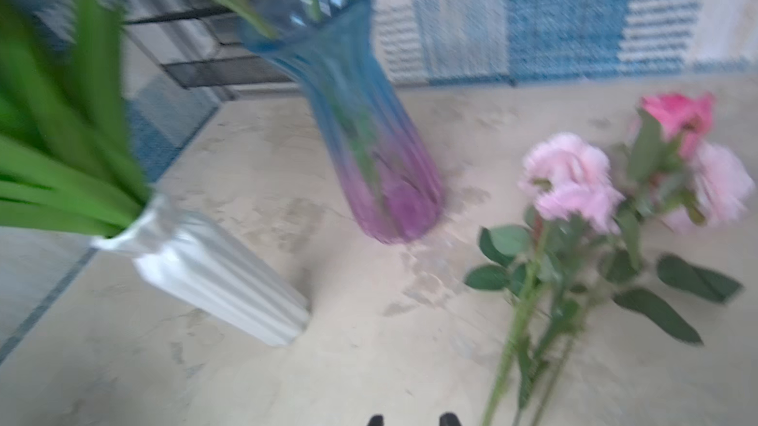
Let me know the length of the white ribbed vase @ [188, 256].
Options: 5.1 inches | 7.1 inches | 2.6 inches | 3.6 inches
7.1 inches
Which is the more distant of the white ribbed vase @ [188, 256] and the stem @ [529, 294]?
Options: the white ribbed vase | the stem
the stem
